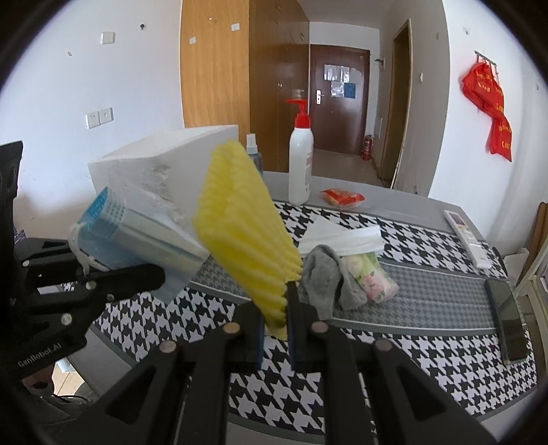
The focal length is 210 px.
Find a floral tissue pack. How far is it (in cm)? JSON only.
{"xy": [370, 277], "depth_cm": 21.8}
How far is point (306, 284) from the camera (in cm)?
23.3
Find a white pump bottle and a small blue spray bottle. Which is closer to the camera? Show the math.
White pump bottle: at (301, 164), depth ~ 35.6 cm
Small blue spray bottle: at (253, 151), depth ~ 40.2 cm
Depths: 35.6 < 40.2
Closer to the camera: white pump bottle
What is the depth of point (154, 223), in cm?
10.8
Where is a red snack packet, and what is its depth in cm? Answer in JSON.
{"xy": [343, 197], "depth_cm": 38.9}
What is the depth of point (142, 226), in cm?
9.9
